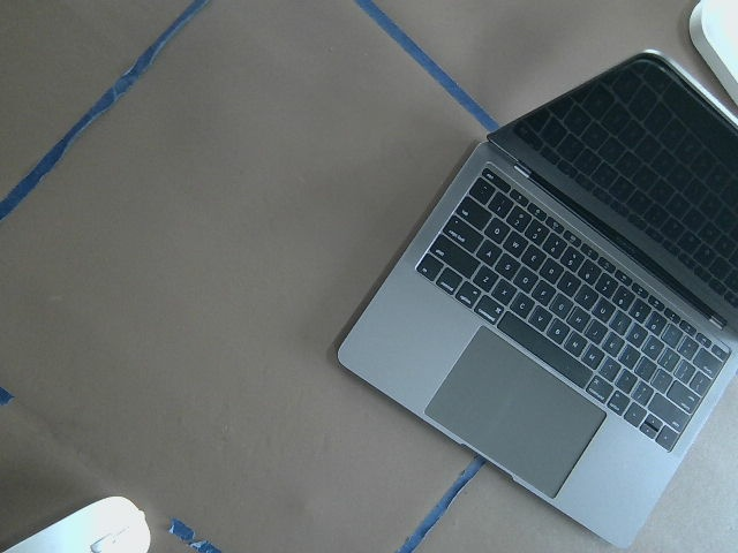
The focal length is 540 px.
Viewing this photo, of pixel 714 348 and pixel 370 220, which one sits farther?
pixel 714 348

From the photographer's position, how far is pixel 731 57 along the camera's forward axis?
463 millimetres

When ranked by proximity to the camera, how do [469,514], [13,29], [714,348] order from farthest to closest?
1. [714,348]
2. [469,514]
3. [13,29]

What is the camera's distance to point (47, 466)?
384 mm

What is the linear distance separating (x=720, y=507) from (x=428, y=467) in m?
0.28

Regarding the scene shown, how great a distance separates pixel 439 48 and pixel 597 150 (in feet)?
0.54

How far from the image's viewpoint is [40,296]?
15.02 inches

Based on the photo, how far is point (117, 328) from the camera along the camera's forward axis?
15.38 inches

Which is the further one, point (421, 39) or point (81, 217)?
point (421, 39)

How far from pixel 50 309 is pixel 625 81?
39.0 centimetres

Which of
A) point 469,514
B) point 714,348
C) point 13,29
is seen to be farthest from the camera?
point 714,348

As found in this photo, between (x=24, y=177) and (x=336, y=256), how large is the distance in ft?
0.75

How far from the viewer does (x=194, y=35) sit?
1.299 feet

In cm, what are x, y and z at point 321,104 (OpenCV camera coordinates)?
(-3.7, -13.5, 41.3)

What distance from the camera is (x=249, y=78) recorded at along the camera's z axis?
40.3cm

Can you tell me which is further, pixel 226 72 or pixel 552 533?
pixel 552 533

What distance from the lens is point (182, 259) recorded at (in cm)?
39.7

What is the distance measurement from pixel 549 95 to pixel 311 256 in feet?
0.78

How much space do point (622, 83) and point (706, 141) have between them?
0.163 feet

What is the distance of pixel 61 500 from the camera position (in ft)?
1.27

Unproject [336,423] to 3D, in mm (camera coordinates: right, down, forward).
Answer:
(-26, 112, 419)

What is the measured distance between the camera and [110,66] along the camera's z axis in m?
0.39

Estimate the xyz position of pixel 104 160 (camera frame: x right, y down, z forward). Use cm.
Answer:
(-19.1, -8.6, 38.7)
